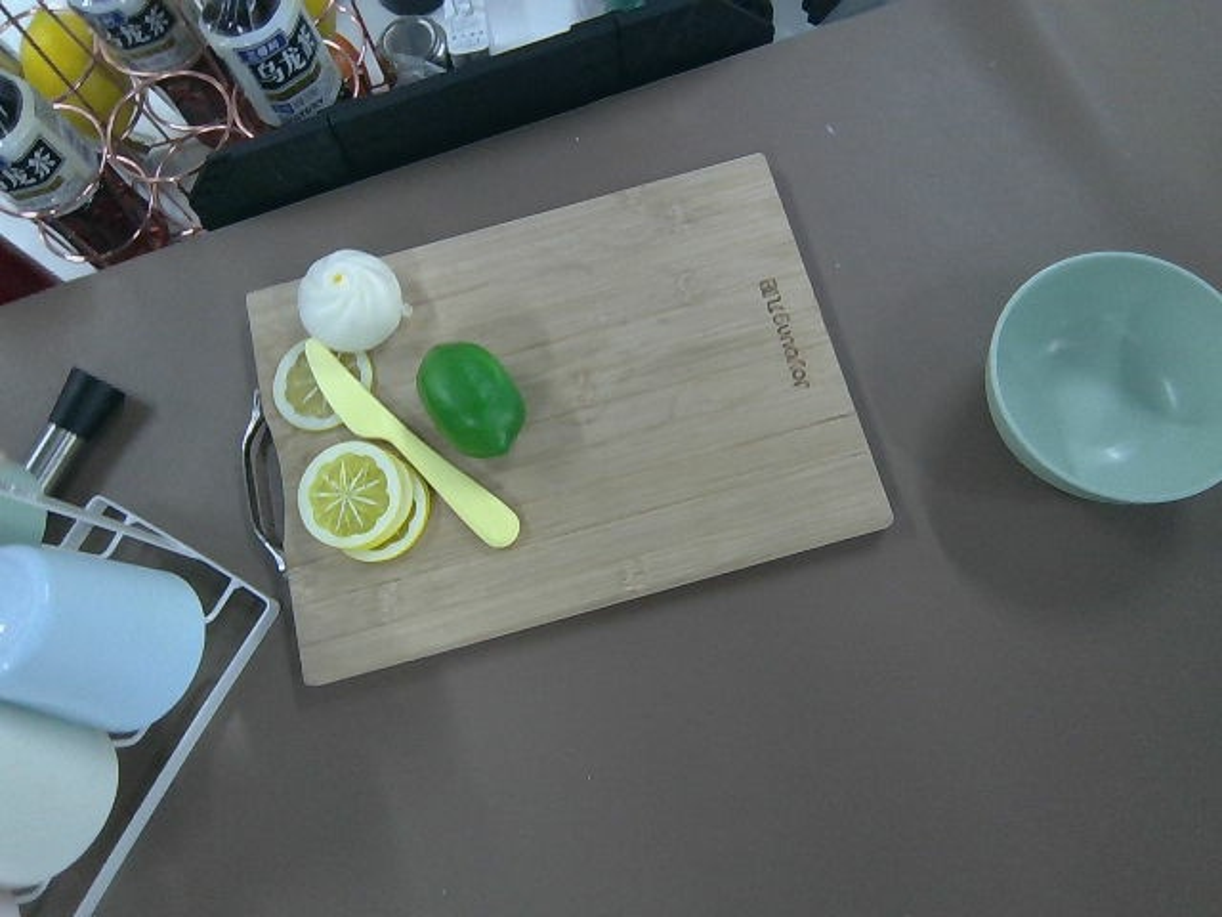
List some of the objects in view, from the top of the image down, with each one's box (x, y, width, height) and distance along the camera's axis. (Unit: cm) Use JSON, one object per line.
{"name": "copper wire basket", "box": [0, 0, 390, 267], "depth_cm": 61.3}
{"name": "glass sauce bottle", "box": [200, 0, 144, 126], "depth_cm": 51.9}
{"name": "glass sauce bottle", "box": [69, 0, 160, 126], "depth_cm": 54.9}
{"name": "yellow lemon", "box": [21, 8, 116, 128], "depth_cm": 57.7}
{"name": "glass sauce bottle", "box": [0, 73, 170, 194], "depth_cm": 52.2}
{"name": "wooden cutting board", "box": [248, 155, 644, 529], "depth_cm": 51.0}
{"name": "white garlic bulb", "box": [298, 248, 113, 104], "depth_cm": 48.9}
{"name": "light blue cup", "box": [985, 252, 237, 252], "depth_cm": 50.1}
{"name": "yellow knife", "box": [306, 338, 213, 210], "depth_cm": 48.1}
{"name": "lemon slice", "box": [273, 340, 101, 92], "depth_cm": 51.4}
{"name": "lemon slice", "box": [298, 439, 114, 111], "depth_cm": 48.2}
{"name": "lemon slice", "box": [346, 466, 86, 96], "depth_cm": 48.2}
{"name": "white dish rack", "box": [19, 497, 260, 420], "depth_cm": 49.6}
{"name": "white cup", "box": [0, 544, 204, 190], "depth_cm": 37.5}
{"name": "white cup", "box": [0, 703, 118, 197], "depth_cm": 37.7}

